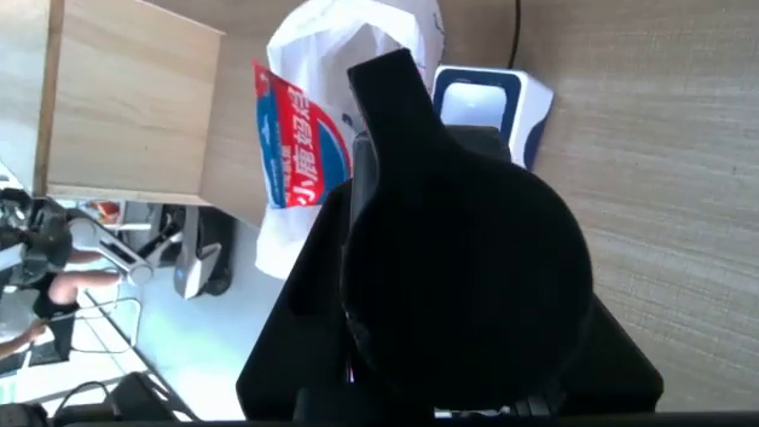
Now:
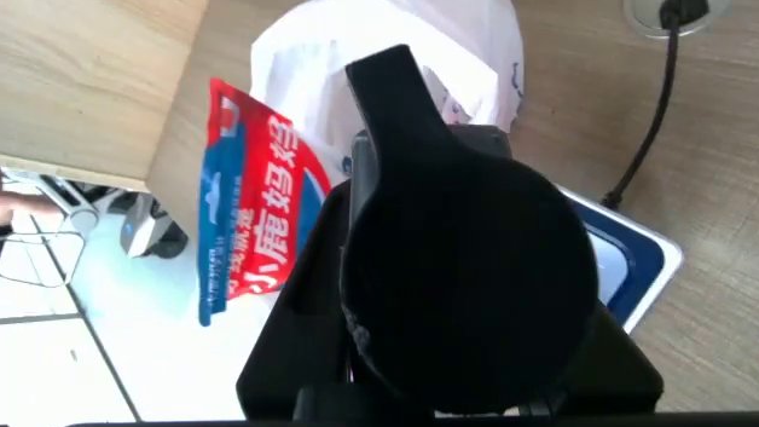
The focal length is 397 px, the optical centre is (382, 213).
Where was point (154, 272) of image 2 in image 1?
[209, 310]
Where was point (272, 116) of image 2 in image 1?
[289, 87]
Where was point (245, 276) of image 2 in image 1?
[294, 191]
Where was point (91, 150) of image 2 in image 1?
[157, 176]
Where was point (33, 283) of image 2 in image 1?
[103, 352]
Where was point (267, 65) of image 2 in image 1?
[278, 57]
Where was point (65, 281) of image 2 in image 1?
[131, 344]
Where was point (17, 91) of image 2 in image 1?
[104, 139]
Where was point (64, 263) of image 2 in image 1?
[126, 329]
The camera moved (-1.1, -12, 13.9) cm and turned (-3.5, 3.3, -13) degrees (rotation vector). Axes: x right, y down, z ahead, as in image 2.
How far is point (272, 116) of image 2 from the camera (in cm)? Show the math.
In image 1: (289, 87)
Lens distortion: small
Without the rotation = (289, 87) rotated by (3.5, -3.3, 13) degrees = (297, 37)
Parallax in y = 37 - 116 = -79 px
Pixels from centre = 37 - 213 = -176 px
Depth = (focal length × move down - pixels from centre × move ahead) / parallax = (397 × (-12) - (-176) × 13.9) / (-79) = (-4764 - (-2446.4)) / (-79) = -2317.6 / (-79) = 29.3 cm
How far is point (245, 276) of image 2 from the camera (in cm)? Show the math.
In image 1: (294, 191)
Lens distortion: small
Without the rotation = (294, 191) rotated by (3.5, -3.3, 13) degrees = (279, 144)
Parallax in y = 144 - 276 = -132 px
Pixels from centre = 144 - 213 = -69 px
Depth = (focal length × move down - pixels from centre × move ahead) / parallax = (397 × (-12) - (-69) × 13.9) / (-132) = (-4764 - (-959.1)) / (-132) = -3804.9 / (-132) = 28.8 cm
